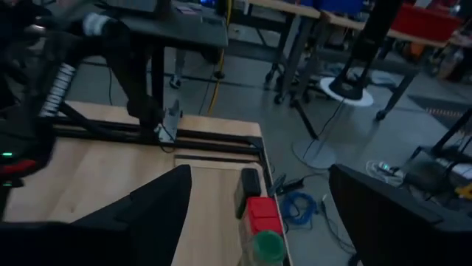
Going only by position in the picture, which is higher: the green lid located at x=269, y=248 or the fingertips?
the fingertips

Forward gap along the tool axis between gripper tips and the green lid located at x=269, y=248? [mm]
143

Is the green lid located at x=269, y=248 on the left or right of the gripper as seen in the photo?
right

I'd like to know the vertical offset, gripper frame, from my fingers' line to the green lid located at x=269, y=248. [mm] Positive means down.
+192

